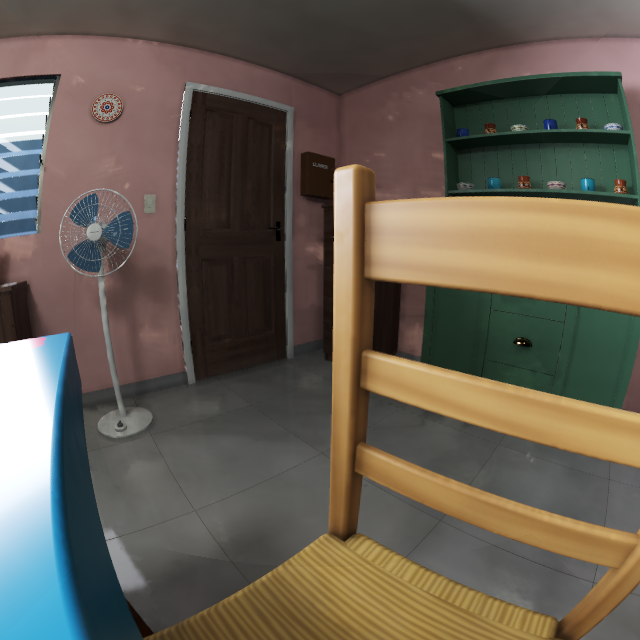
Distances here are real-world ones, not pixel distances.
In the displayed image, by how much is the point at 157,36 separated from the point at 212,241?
1531 millimetres

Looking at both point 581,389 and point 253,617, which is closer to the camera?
point 253,617

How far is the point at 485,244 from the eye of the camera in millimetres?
223

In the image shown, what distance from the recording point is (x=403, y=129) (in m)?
2.042

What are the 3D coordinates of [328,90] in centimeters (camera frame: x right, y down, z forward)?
(7.7, -206.7, 231.1)

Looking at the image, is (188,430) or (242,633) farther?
(188,430)

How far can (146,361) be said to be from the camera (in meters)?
1.765

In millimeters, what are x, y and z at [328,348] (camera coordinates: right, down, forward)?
(65, 219, 2411)

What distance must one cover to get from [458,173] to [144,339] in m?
2.283

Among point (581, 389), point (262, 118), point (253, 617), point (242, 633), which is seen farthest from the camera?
point (262, 118)

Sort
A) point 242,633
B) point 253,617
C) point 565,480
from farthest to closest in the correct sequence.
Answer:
point 565,480, point 253,617, point 242,633

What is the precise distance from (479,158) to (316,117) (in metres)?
1.418

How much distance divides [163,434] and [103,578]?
4.966 ft

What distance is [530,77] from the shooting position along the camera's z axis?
1.093 m

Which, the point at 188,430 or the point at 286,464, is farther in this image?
the point at 188,430

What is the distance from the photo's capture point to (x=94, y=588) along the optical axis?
0.063m

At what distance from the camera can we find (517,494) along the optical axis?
0.911 meters

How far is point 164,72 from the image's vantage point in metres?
1.422

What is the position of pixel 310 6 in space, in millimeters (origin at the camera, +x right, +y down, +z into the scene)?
(-55, -1817, 1175)

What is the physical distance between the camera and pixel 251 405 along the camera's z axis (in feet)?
5.650

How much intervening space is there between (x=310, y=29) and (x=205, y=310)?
2023 millimetres

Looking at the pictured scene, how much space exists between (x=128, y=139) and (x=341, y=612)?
217.9 cm

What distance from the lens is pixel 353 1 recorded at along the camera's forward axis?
1.120 m
